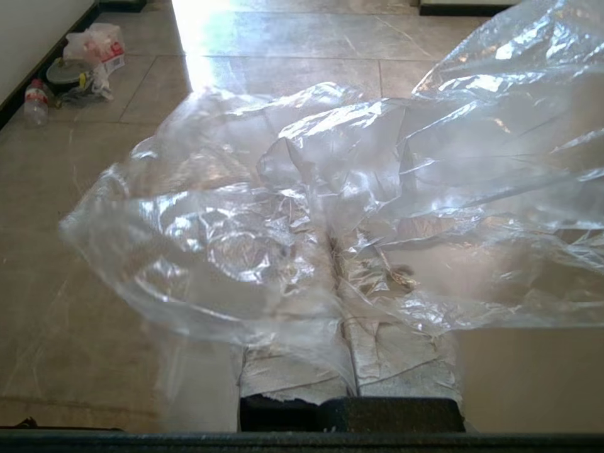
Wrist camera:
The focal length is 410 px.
does the spot at pixel (272, 20) sit further than 2.4 feet away from the lens
A. No B. Yes
Answer:
B.
Is the spot at pixel (121, 369) further back in the scene than the spot at pixel (236, 59)?
A. Yes B. No
Answer:
B.
Could you estimate how far the spot at pixel (360, 46) is from the camera?
A. 5 feet B. 11 feet
Answer:
A.
What's the range from the camera to the spot at pixel (259, 31)?
A. 10 feet B. 20 feet C. 5 feet
Answer:
C.
From where the camera stands, is the spot at pixel (46, 189) or the spot at pixel (3, 379) closer?
A. the spot at pixel (3, 379) B. the spot at pixel (46, 189)
Answer:
A.
What's the spatial distance between the spot at pixel (259, 31) and the spot at pixel (46, 189)?
A. 3 feet B. 2 feet
Answer:
A.
